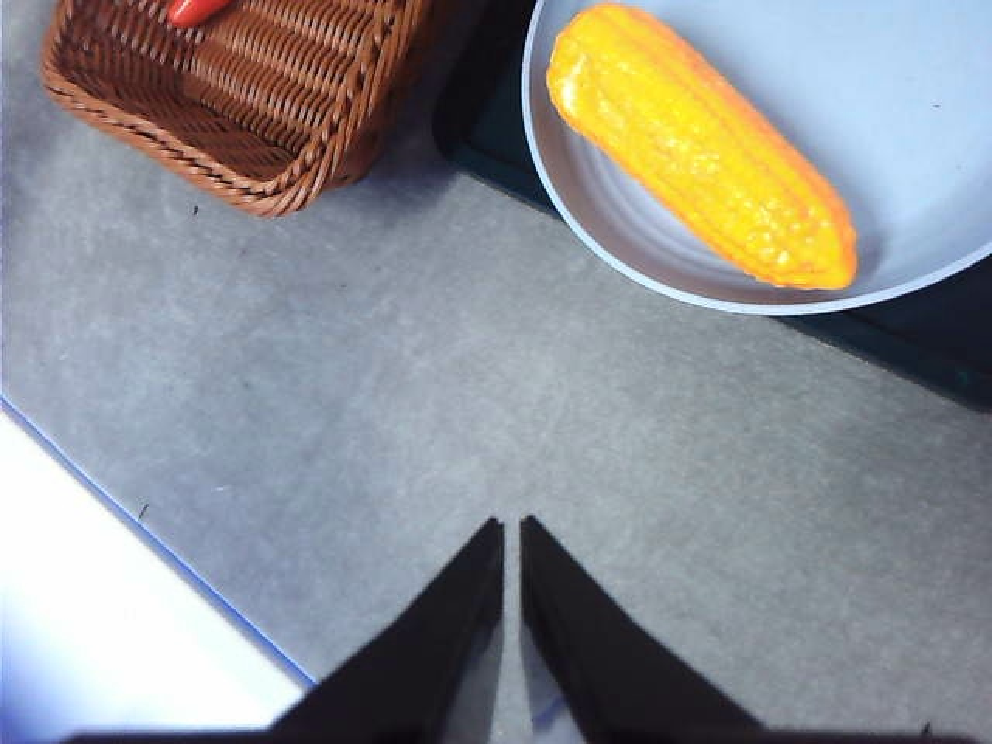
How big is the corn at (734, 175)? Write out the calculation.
Physical span: about 13.3 cm
Edge pixels: (564, 28), (852, 277)
Span in pixels = sqrt((852 - 564)^2 + (277 - 28)^2) = 381 px
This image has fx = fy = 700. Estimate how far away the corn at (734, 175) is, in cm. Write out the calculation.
Distance = focal length * physical span / span in pixels = 700 * 13.3 / 381 = 24.4 cm
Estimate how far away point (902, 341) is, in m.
0.239
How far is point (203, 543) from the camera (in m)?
0.340
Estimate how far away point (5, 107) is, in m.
0.453
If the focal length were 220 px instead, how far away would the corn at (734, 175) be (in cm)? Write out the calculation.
Distance = focal length * physical span / span in pixels = 220 * 13.3 / 381 = 7.7 cm
